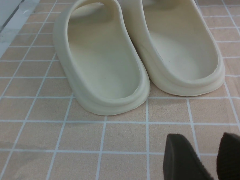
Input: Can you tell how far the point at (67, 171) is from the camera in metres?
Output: 0.251 m
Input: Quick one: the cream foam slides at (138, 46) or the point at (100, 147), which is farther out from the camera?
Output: the cream foam slides at (138, 46)
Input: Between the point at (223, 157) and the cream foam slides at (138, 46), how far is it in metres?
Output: 0.246 m
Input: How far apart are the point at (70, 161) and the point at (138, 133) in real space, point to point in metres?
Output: 0.082 m
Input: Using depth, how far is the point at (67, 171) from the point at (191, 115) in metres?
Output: 0.156 m
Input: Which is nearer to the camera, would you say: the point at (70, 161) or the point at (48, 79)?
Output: the point at (70, 161)
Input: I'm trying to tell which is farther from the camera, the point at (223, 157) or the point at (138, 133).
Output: the point at (138, 133)
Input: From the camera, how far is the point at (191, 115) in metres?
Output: 0.294 m
